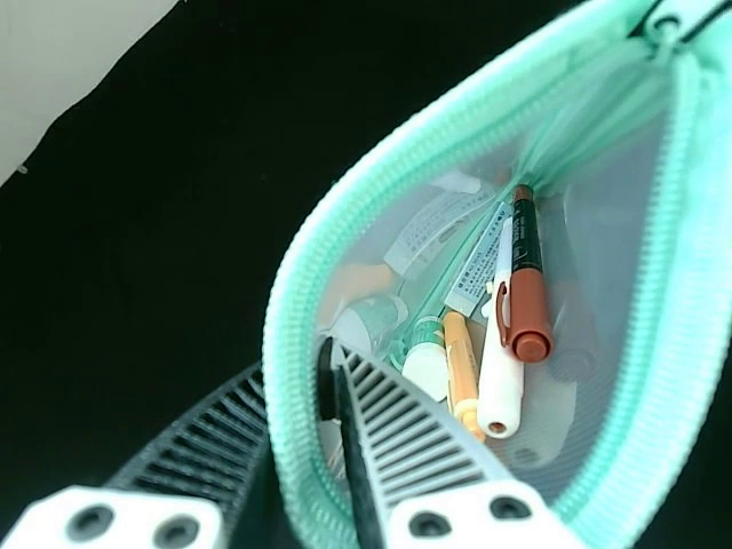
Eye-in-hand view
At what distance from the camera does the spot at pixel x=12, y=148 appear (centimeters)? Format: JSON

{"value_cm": 32.7}

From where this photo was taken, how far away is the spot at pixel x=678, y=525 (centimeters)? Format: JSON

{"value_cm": 23.1}

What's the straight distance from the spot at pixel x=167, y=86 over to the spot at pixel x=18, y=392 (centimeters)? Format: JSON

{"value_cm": 21.4}

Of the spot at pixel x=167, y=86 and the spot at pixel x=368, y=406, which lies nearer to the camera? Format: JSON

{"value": "spot at pixel x=368, y=406"}

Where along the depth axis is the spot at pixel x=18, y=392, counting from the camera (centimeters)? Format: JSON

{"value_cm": 32.9}

